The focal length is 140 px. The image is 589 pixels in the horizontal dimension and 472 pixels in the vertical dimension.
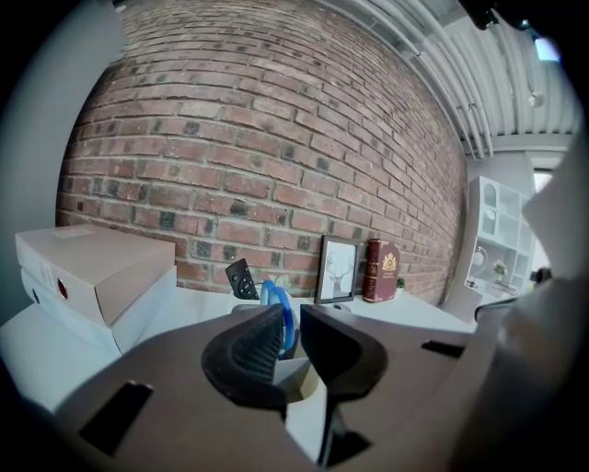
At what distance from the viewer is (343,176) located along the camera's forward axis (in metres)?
0.407

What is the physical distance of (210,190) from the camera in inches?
11.66

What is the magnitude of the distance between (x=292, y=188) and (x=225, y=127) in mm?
238

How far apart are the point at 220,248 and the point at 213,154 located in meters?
0.234

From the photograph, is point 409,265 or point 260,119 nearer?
point 260,119

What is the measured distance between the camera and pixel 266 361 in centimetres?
7.0

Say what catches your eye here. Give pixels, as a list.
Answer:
- scissors (289,326)

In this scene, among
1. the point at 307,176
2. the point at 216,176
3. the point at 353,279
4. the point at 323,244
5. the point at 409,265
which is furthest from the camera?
the point at 409,265

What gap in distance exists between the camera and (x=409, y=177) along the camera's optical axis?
53.1 centimetres

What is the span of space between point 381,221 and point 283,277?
0.436 meters

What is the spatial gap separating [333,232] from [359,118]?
1.448ft

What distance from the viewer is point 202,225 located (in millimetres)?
302

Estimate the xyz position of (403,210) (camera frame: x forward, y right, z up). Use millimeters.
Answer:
(542, 506, 118)

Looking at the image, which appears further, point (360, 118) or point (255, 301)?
point (360, 118)

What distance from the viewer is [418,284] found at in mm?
743

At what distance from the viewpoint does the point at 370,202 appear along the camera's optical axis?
1.509ft

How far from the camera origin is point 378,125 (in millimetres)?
429

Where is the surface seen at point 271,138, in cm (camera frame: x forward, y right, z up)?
(31.9, -6.1, 25.6)
